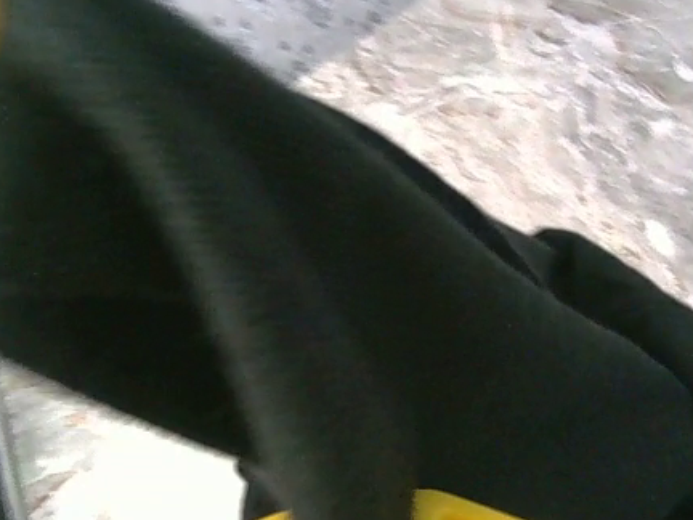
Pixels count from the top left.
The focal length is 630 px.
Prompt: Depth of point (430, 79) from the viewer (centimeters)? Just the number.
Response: 61.7

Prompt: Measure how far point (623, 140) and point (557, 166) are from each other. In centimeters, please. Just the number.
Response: 5.3

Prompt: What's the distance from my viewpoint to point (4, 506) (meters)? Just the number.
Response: 0.447

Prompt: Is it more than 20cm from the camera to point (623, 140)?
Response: Yep

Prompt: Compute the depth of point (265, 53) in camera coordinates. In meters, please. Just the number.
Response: 0.739

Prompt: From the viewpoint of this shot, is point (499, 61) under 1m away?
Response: Yep

